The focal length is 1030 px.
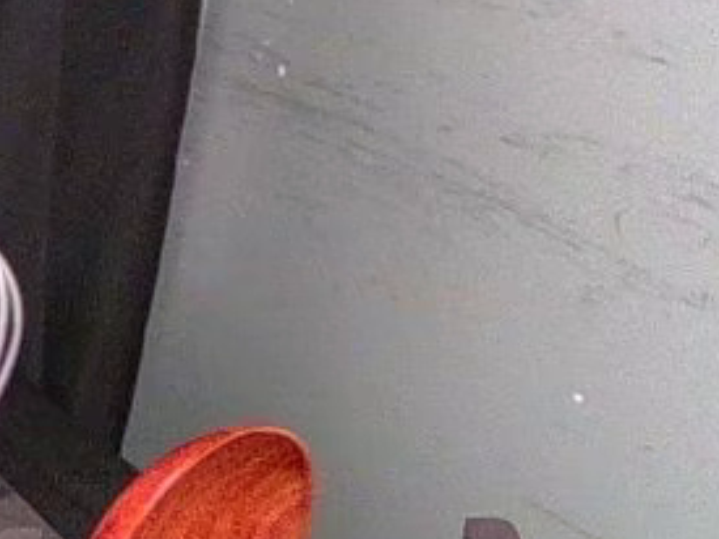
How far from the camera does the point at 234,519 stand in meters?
0.218

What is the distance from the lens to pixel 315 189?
0.869 metres

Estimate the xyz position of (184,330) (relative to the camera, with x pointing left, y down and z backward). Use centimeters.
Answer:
(16.8, 5.9, -98.4)

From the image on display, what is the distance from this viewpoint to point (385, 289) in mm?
843

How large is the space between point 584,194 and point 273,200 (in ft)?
0.912

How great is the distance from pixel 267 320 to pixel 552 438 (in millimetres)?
269

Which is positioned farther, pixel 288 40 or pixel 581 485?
pixel 288 40

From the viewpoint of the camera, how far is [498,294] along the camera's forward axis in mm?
787

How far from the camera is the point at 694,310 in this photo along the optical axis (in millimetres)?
707

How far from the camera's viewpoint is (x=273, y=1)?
866mm

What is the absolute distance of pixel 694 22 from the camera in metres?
0.677

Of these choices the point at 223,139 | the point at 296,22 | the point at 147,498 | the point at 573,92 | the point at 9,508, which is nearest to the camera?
the point at 147,498

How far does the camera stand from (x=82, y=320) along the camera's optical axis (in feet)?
3.134

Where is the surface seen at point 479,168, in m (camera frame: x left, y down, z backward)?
(-0.086, -0.075, -0.779)

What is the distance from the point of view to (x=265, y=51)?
0.880m

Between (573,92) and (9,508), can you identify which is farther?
(573,92)

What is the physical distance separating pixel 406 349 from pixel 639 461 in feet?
0.619

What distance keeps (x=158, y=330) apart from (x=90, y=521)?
47.4 centimetres

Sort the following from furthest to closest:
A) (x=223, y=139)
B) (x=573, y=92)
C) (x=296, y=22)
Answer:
(x=223, y=139) > (x=296, y=22) > (x=573, y=92)

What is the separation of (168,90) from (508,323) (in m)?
0.351

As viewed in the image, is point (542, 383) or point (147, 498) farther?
point (542, 383)

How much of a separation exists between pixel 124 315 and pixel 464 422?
0.336 metres

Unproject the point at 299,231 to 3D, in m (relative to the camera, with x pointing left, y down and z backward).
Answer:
(0.053, -0.033, -0.885)
